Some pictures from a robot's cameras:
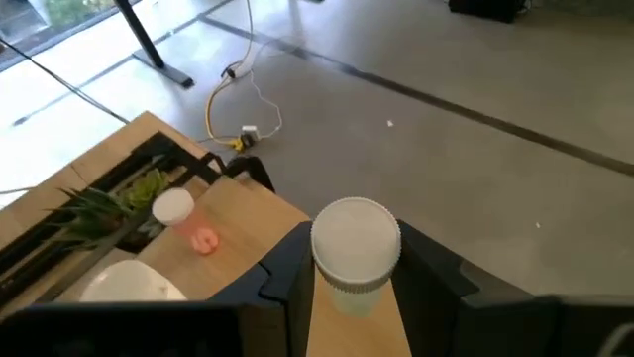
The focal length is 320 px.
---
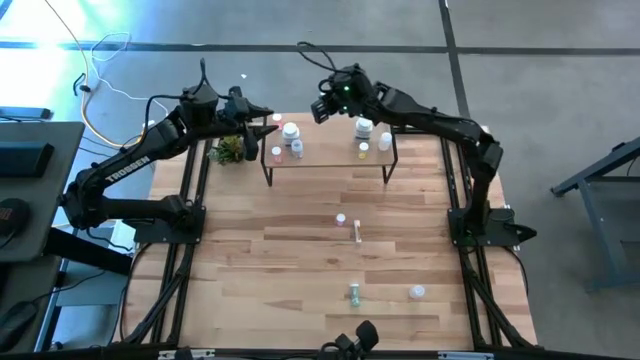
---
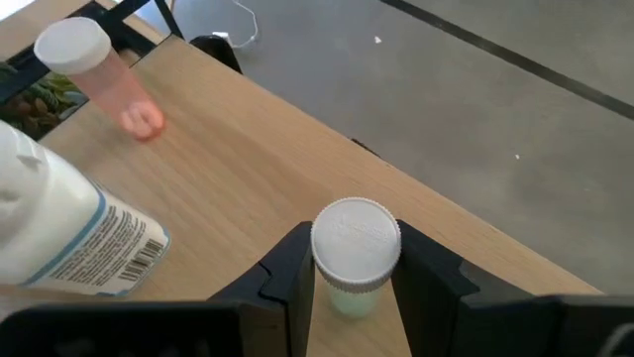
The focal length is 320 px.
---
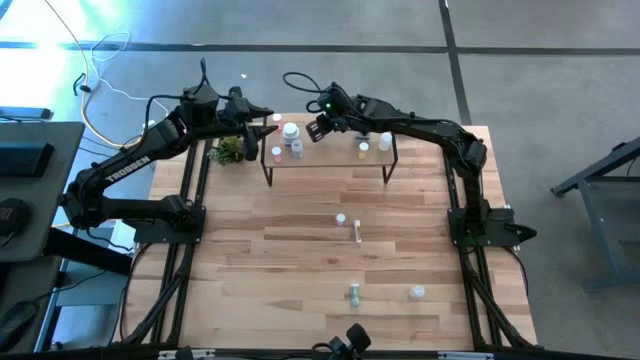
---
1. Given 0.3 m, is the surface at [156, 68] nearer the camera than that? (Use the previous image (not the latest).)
yes
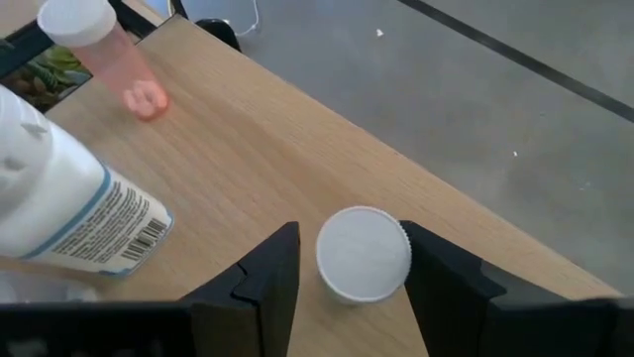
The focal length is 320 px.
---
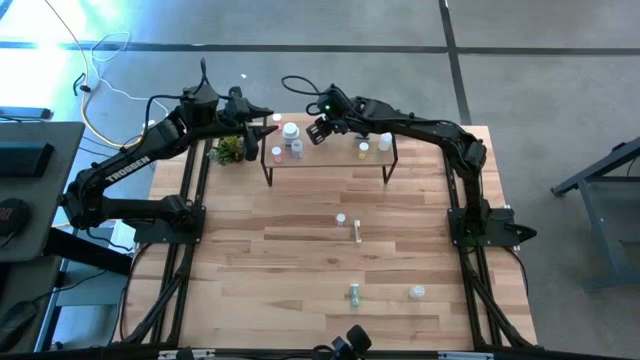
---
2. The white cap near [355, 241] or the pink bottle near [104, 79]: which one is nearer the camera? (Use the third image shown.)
the white cap
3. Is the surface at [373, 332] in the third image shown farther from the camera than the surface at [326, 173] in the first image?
no
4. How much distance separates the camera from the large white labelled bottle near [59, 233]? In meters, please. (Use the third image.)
0.10 m
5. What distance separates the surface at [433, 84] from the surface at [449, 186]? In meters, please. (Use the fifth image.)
1.39 m
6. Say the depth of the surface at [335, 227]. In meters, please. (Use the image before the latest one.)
0.09 m
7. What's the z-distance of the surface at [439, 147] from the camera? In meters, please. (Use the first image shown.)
1.59 m
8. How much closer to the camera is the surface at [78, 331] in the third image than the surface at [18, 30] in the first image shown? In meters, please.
2.55 m
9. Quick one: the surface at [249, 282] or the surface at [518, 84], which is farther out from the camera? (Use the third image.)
the surface at [518, 84]
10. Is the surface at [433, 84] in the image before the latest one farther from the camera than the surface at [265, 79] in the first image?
no
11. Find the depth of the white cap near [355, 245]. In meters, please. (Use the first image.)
0.09 m
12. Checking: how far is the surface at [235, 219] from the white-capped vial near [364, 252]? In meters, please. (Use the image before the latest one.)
0.09 m
